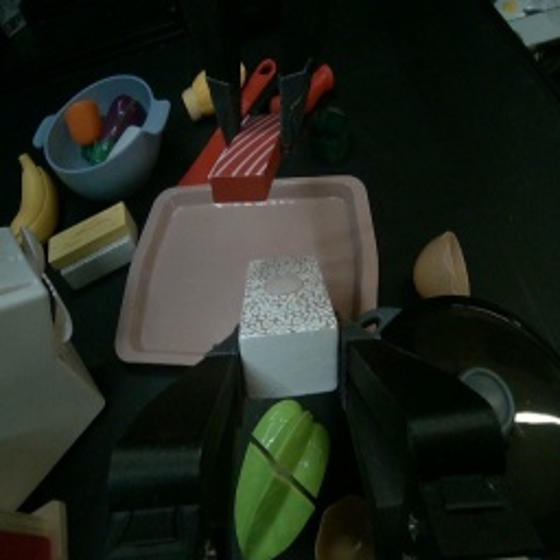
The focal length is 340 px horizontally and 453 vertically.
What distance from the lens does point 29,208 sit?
364mm

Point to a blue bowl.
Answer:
(110, 136)

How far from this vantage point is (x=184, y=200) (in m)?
0.364

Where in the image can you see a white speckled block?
(292, 324)

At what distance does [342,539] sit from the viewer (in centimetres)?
20.2

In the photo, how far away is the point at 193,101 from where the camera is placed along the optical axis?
0.403 meters

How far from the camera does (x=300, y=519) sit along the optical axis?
20.0 cm

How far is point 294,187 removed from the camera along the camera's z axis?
34.3cm

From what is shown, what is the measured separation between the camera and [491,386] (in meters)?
0.161

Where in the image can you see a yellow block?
[88,237]

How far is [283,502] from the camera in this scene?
0.199m

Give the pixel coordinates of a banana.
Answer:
[31, 197]
